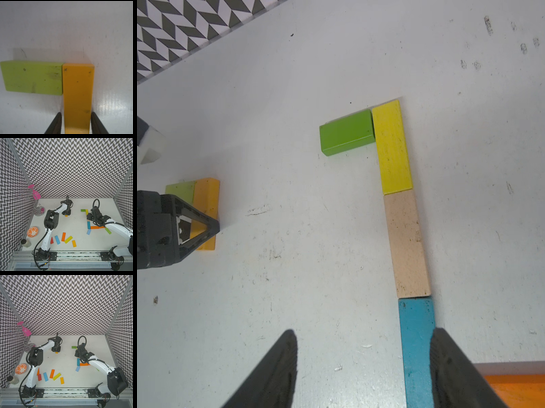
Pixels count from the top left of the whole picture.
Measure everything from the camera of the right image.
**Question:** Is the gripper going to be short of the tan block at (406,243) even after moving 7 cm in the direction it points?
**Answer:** Yes.

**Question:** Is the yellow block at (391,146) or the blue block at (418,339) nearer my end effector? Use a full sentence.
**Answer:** When the yellow block at (391,146) and the blue block at (418,339) are compared by distance to the fingertips, the closer is the blue block.

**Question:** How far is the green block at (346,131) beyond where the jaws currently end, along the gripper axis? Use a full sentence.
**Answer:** Ignoring sideways offset, the green block at (346,131) is ahead of the fingertips along the approach axis by 18.8 cm.

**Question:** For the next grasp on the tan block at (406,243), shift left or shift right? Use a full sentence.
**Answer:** In the photo, the tan block at (406,243) is found to the right of the gripper.

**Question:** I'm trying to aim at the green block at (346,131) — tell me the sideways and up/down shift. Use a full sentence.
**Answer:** To aim the arm at the green block at (346,131), jog it 0.7 cm left and 5.0 cm up.

